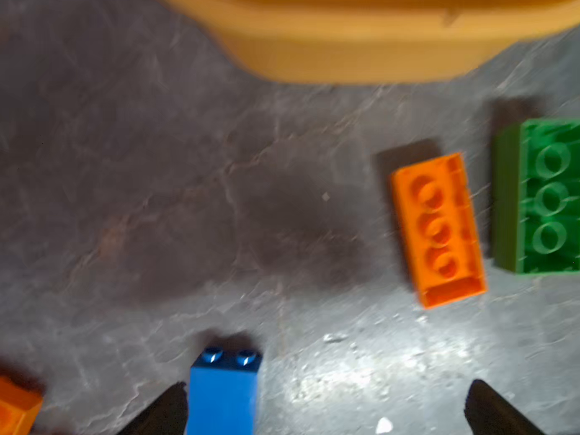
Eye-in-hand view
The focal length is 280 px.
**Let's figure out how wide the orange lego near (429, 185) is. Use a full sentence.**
From the image, the width of the orange lego near (429, 185) is estimated at 3.4 centimetres.

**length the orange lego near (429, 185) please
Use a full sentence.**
The estimated length of the orange lego near (429, 185) is 6.5 centimetres.

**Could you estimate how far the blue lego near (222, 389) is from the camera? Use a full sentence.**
In this image, the depth of the blue lego near (222, 389) is roughly 13.4 centimetres.

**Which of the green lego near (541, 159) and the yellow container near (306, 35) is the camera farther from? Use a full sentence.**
Between the green lego near (541, 159) and the yellow container near (306, 35), the object deeper in the scene is the green lego.

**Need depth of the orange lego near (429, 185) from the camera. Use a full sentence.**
The photo places the orange lego near (429, 185) at a depth of 13.4 centimetres.

